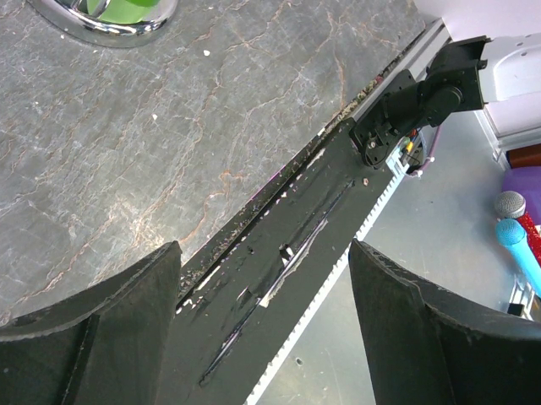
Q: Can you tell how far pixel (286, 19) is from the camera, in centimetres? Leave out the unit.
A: 46.3
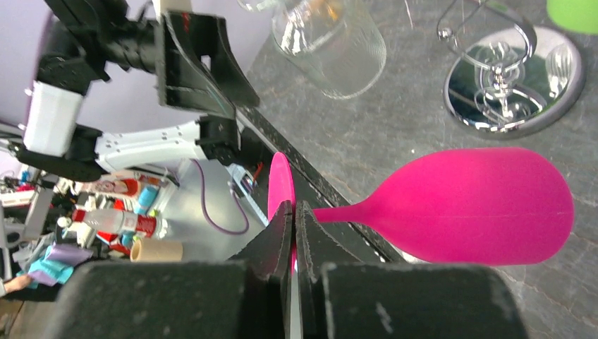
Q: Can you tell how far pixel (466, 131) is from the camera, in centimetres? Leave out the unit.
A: 40.4
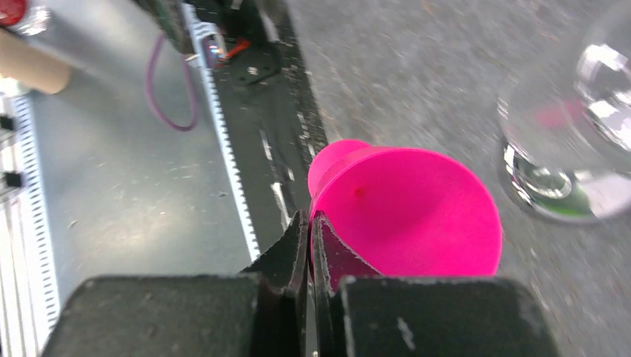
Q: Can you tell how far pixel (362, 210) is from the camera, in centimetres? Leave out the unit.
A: 17.1
